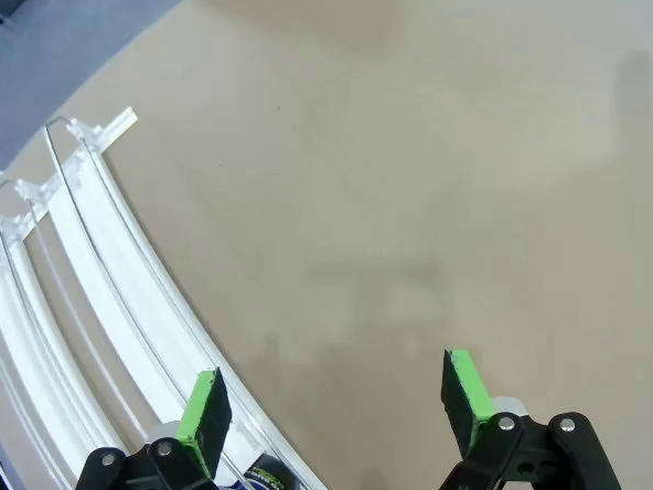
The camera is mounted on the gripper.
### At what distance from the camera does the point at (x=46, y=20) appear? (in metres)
1.417

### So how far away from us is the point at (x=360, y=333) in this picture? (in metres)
0.239

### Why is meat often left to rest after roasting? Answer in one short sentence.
Resting helps the meat keep more of its juices when it is cut.

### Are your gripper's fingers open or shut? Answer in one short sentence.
The fingers are open, with a wide gap between them.

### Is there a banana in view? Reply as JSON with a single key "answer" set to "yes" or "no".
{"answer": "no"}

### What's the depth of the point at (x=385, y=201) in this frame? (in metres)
0.249

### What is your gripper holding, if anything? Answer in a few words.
Nothing that can be seen.

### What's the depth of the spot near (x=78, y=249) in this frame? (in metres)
0.270

